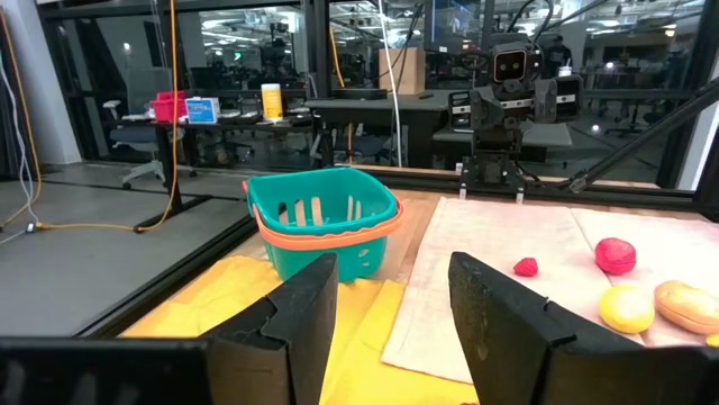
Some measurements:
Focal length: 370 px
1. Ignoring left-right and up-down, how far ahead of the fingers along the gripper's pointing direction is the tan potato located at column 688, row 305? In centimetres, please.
19.2 centimetres
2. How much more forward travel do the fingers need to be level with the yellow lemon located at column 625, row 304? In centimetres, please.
18.8 centimetres
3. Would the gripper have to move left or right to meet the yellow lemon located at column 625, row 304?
right
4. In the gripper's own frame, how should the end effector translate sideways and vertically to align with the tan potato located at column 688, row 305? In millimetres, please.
right 295 millimetres / down 148 millimetres
